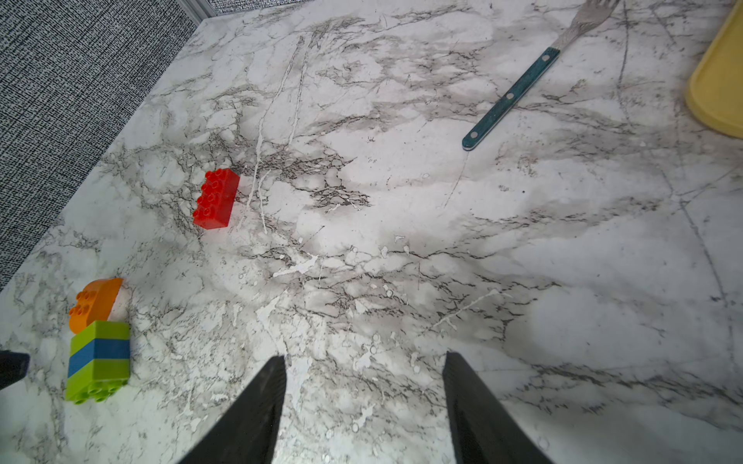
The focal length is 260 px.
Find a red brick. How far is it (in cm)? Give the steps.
Position in the image: (215, 198)
Endpoints: (208, 229), (223, 169)
Size in the image = √((223 - 208)² + (229 - 169)²) = 62 px
Real size ≈ 6.8 cm
Distance from the camera = focal length × real size / size in the image = 260 × 6.8 / 62 = 28.5 cm
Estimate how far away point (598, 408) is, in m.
0.144
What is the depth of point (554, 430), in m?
0.146
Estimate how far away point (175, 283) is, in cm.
29.3
